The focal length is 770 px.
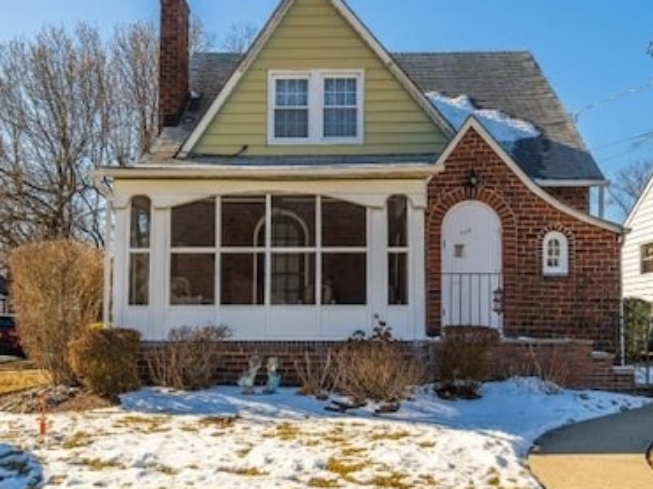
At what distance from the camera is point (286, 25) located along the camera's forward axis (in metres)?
14.6

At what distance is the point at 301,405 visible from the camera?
1051 centimetres

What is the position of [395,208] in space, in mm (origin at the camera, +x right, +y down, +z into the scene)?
(1197, -634, 13530)

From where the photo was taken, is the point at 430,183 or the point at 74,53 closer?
the point at 430,183

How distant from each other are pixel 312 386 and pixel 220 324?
204 cm

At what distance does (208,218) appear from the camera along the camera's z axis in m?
15.8

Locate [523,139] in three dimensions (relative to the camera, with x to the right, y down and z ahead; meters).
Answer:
(3.97, -2.11, 15.61)

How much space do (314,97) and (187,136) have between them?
2.58 metres

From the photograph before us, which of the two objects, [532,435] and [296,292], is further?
[296,292]

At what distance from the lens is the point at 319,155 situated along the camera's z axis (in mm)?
14239

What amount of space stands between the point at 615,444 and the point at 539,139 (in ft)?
27.8

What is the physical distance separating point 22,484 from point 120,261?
6.16 meters

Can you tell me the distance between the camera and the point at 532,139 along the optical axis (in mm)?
15614

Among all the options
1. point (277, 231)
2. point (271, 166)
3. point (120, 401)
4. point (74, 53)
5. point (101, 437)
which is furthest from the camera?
point (74, 53)

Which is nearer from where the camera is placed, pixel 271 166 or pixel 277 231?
pixel 271 166

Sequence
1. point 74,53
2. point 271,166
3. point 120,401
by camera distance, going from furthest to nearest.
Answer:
point 74,53, point 271,166, point 120,401

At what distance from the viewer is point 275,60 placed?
14.6 metres

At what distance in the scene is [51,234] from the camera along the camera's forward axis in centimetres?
2421

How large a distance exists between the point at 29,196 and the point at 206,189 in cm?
1336

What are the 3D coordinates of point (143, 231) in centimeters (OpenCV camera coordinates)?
(-340, -25, 1432)

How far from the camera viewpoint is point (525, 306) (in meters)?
13.2

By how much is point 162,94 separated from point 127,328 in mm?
5904

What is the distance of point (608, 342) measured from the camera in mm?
13125
